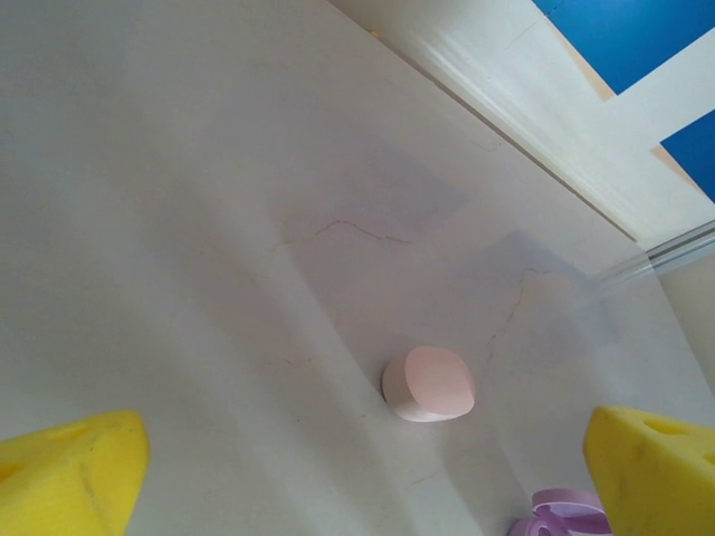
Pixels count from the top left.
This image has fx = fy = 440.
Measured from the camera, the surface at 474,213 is 43.5 cm away.
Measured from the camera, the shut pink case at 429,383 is 24.2 cm away.
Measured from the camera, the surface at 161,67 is 26.2 cm away.
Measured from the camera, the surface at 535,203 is 55.9 cm away.
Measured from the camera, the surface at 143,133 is 23.2 cm away.
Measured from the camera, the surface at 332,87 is 37.6 cm away.
